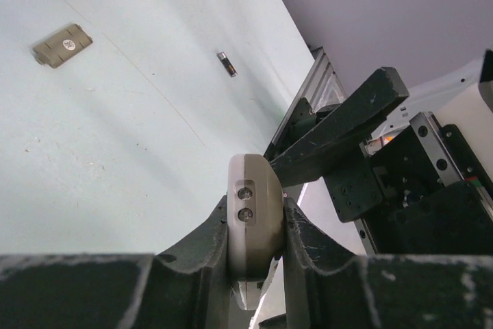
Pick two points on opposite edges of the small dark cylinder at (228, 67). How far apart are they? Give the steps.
Physical size ≈ 4.5 cm
Endpoints: (219, 52), (234, 76)
Size in the image = √((234 - 219)² + (76 - 52)²) = 28 px
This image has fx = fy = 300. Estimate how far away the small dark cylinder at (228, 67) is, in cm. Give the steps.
Distance from the camera = focal length × physical size / size in the image = 300 × 4.5 / 28 = 48.2 cm
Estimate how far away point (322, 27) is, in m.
0.727
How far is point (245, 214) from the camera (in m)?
0.103
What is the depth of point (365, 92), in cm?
16.3
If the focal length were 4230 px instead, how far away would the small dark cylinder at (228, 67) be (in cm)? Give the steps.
Distance from the camera = focal length × physical size / size in the image = 4230 × 4.5 / 28 = 679.8 cm
